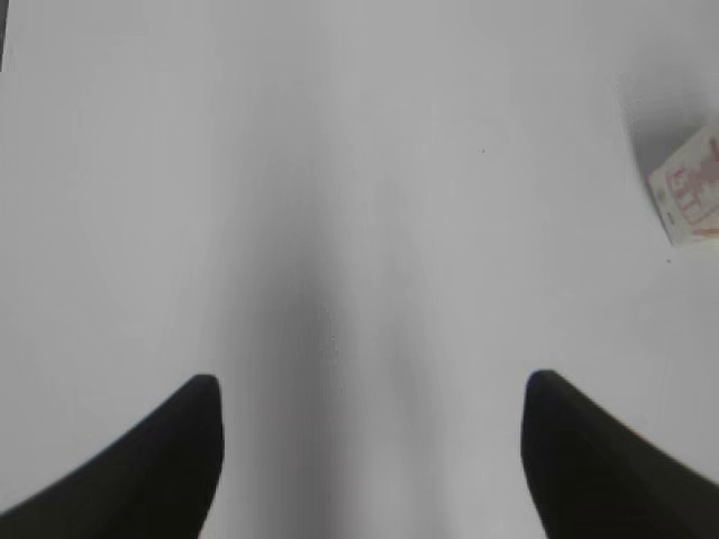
Prompt: How far into the scene is the surface at 478,391, counting from the camera?
(A) 3.5 inches (B) 6.9 inches (C) 13.6 inches
Response: (C)

Prompt: How far away from the viewer does the surface at 681,92 sit?
(A) 25.0 inches (B) 15.1 inches
Response: (B)

Prompt: How far is the surface at 269,417 away from the surface at 672,112?
(A) 13.3 inches (B) 8.9 inches
Response: (A)

Prompt: Work out how far the surface at 33,403 is from the camera's viewpoint.
(A) 14.7 inches (B) 9.6 inches (C) 22.5 inches
Response: (A)

Prompt: Tell me the distance between the camera and the surface at 672,112.
(A) 15.0 inches (B) 37.1 inches (C) 23.6 inches
Response: (A)

Prompt: How far into the scene is the surface at 269,417, counting from the camera?
(A) 13.9 inches (B) 8.5 inches
Response: (A)

Prompt: Measure how far the surface at 681,92 and the surface at 33,403 are from each other.
(A) 19.2 inches (B) 31.2 inches
Response: (A)

Prompt: What's the distance from my viewpoint to the surface at 487,374?
(A) 4.1 inches (B) 13.7 inches (C) 24.8 inches (D) 7.5 inches
Response: (B)

